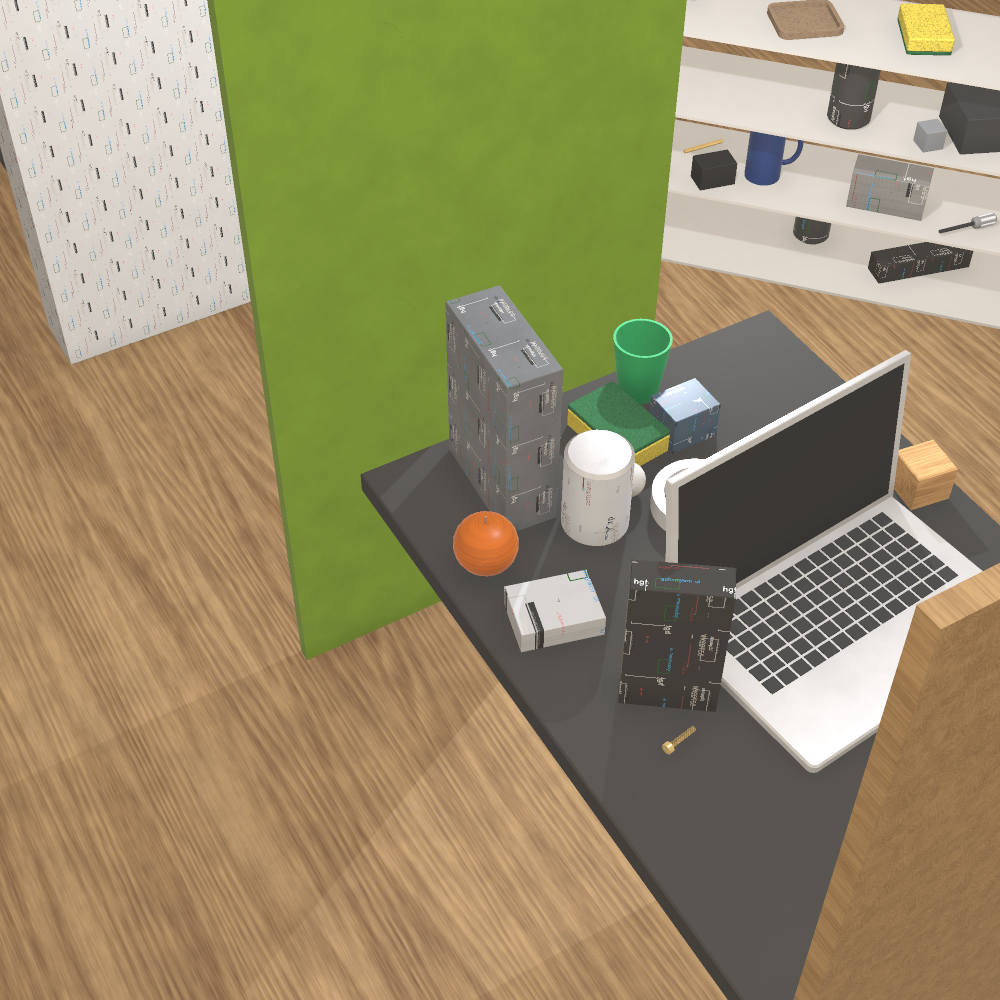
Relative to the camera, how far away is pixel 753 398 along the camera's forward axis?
185.1 centimetres

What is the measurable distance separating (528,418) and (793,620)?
34.1cm

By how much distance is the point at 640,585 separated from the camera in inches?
56.11

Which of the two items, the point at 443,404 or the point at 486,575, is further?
the point at 443,404

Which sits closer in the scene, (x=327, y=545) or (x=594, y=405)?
(x=594, y=405)

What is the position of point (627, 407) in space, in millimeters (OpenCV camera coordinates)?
(145, -105, 1792)

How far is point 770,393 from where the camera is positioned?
1857mm

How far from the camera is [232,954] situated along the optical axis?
2.029 m

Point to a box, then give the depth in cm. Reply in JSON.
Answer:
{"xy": [503, 407], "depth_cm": 157.0}

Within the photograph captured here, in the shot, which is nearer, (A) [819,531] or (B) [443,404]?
(A) [819,531]

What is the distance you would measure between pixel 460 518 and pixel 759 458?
353 mm

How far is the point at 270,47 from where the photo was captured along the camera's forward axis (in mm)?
1632

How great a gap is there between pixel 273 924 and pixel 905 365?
1.090 m

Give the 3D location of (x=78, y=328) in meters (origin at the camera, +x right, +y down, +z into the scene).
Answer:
(-0.737, -0.300, 2.751)

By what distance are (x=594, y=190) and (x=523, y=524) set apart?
1.760ft

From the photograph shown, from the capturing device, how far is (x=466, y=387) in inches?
65.33

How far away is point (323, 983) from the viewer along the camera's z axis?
6.569ft

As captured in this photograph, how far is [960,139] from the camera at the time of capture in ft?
8.792
